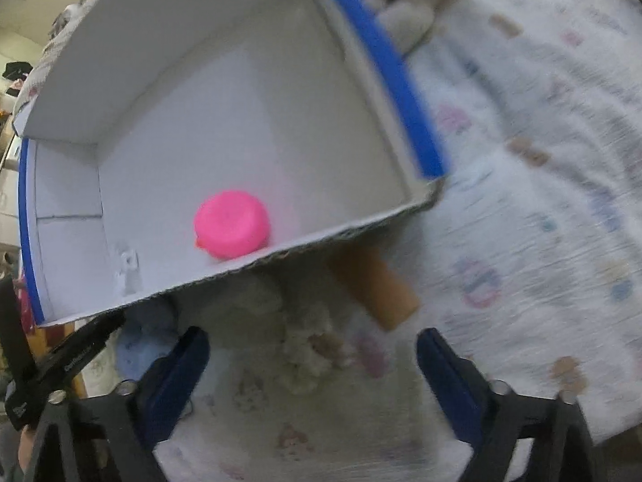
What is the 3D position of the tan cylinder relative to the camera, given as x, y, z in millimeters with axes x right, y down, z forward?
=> (34, 18, 148)
